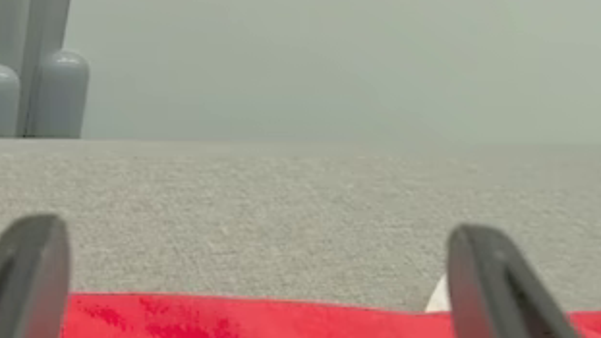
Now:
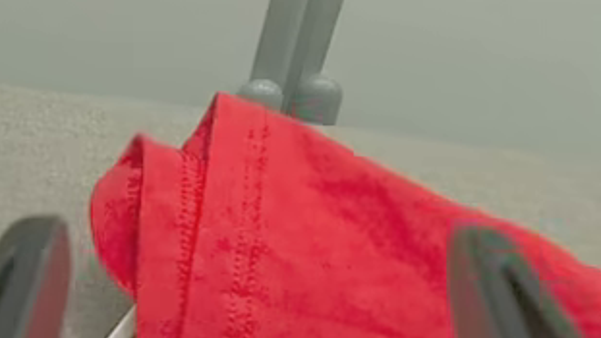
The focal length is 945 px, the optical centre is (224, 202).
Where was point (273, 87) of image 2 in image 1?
[5, 72]
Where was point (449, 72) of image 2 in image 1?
[202, 36]
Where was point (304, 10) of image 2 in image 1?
out of view
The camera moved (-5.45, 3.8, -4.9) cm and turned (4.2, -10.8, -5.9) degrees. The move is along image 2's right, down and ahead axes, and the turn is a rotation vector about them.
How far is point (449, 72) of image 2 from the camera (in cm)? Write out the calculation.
Match in image 1: (202, 36)
Lens distortion: small
With the camera's turn undone = (202, 36) rotated by (-4.2, 10.8, 5.9) degrees = (394, 113)
Disparity in x = 394 - 449 = -55 px
Pixels from centre = 394 - 224 = 170 px
Depth = (focal length * move right - pixels from centre * move ahead) / disparity = (945 * (-5.45) - 170 * (-4.9)) / (-55) = (-5150.25 - (-833)) / (-55) = -4317.25 / (-55) = 78.5 cm
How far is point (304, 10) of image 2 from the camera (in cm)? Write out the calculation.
Match in image 1: out of view, so can't triangulate
Estimated depth ~ 72.5 cm
